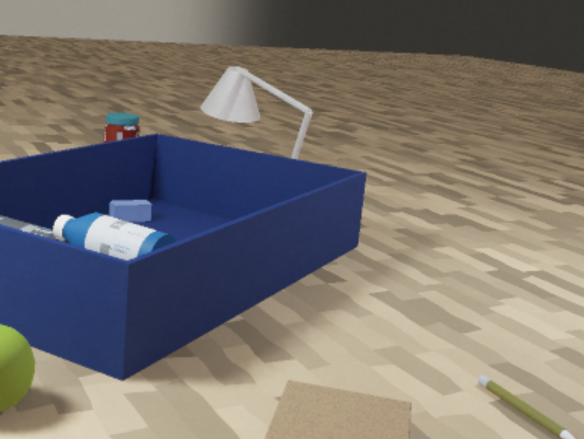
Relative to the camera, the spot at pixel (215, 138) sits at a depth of 2.15 m.
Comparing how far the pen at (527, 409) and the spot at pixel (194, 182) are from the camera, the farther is the spot at pixel (194, 182).
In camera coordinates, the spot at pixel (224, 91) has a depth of 1.63 m.
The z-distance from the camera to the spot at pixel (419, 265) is 1.26 m.
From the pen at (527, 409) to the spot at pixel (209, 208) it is 0.73 m.
